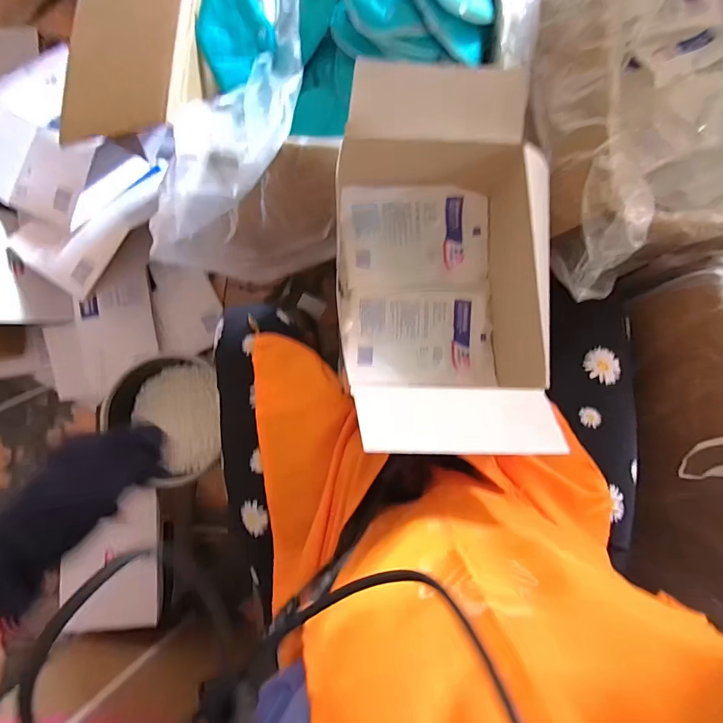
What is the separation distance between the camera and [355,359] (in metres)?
0.495

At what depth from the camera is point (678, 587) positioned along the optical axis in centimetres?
50.5

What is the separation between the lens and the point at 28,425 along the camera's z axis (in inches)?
37.72

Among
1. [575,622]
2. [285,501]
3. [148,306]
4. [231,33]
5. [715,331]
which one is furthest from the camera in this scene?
[148,306]

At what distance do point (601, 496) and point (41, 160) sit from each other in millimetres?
1134

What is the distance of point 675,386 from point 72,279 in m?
1.102

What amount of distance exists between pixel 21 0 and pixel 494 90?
1.365 m

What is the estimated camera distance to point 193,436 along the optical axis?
785 mm

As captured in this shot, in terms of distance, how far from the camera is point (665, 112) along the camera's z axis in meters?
0.543

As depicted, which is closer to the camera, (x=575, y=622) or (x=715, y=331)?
(x=575, y=622)

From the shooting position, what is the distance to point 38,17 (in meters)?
1.081

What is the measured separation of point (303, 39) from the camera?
0.552 meters

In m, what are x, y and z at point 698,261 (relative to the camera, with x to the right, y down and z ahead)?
(0.417, -0.124, 0.495)

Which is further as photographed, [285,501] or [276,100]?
[276,100]

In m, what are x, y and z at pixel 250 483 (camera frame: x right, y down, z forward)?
(-0.125, 0.137, 0.450)

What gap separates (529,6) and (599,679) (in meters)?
0.733

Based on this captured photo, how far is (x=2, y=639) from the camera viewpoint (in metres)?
0.246

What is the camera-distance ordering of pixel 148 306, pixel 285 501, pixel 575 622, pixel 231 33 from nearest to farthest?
1. pixel 575 622
2. pixel 285 501
3. pixel 231 33
4. pixel 148 306

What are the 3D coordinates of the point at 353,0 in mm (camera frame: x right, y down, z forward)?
(-9, -439, 486)

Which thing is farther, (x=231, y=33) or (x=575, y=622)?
(x=231, y=33)

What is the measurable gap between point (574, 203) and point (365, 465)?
414 millimetres

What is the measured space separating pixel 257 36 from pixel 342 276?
0.370 meters

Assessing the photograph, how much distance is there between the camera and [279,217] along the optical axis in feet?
1.779
